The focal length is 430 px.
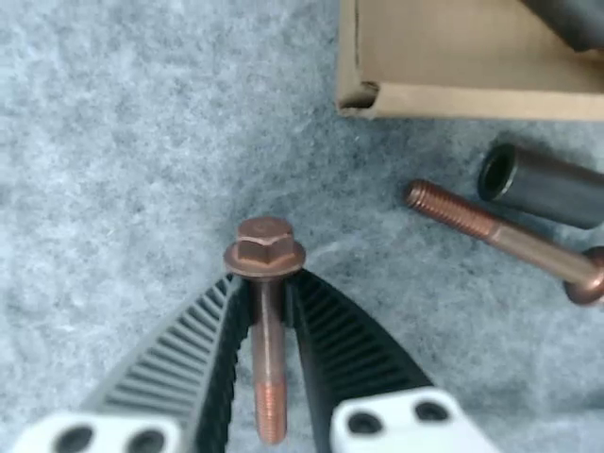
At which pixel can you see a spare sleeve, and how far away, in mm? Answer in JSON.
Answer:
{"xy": [552, 185], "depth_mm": 125}

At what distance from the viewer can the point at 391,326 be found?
13.8 centimetres

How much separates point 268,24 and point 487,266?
100 mm

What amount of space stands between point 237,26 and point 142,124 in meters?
0.040

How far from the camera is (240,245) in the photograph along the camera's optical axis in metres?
0.115

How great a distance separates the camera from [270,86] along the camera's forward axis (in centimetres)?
12.7

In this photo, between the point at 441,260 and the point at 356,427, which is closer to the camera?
the point at 356,427

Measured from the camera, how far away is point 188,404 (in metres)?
0.079

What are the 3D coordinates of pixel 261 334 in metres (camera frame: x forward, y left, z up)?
(0.125, 0.011, -0.030)

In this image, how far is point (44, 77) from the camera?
0.124 m

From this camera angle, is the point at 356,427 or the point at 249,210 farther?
the point at 249,210

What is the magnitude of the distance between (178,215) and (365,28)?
3.13 inches

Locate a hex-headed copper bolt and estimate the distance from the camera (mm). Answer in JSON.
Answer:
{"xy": [266, 253], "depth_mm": 113}

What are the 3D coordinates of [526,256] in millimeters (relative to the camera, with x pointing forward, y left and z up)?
(132, -70, -7)

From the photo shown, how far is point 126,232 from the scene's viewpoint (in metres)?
0.132

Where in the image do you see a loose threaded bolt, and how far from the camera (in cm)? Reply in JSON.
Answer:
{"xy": [500, 239], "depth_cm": 13.0}

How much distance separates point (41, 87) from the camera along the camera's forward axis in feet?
0.409

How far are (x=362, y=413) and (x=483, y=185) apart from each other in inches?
3.41

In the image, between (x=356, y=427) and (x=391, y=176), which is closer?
(x=356, y=427)

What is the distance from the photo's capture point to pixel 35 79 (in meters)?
0.124
